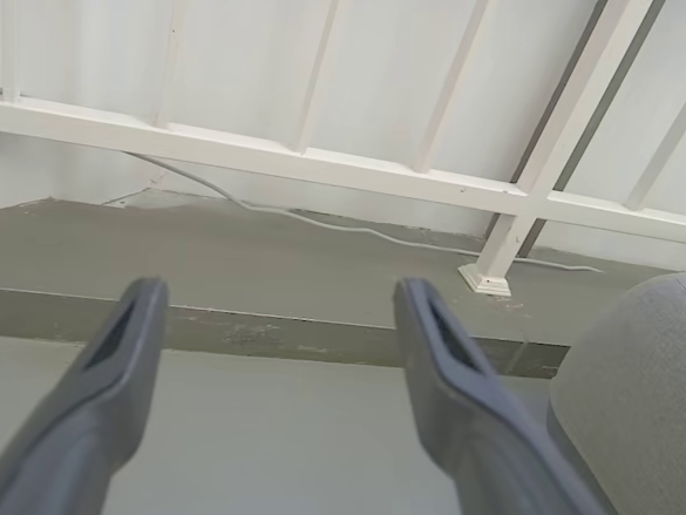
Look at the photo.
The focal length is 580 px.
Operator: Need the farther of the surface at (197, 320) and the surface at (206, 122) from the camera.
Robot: surface at (206, 122)
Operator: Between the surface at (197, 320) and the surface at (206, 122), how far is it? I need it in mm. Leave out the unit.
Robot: 395
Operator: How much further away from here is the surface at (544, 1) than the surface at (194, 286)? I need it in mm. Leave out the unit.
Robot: 198
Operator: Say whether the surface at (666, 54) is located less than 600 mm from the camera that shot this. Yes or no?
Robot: no
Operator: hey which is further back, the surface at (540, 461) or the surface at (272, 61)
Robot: surface at (272, 61)
